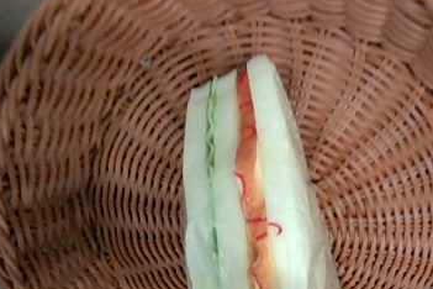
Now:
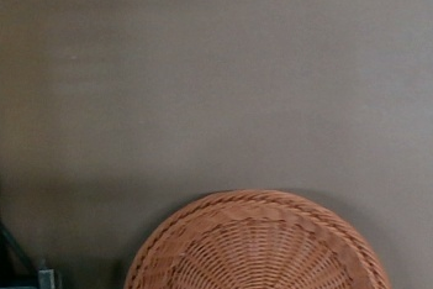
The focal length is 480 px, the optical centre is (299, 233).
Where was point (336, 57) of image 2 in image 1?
out of view
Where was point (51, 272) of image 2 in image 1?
out of view
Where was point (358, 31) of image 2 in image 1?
out of view
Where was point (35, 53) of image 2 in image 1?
out of view
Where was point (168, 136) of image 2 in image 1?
out of view
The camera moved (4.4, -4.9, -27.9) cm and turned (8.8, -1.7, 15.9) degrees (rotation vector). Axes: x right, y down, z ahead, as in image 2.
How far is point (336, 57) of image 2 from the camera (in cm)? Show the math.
Same point in image 1: out of view, so can't triangulate
Depth ≈ 49.8 cm
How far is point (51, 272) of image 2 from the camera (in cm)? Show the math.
Same point in image 1: out of view, so can't triangulate
Depth ≈ 47.9 cm
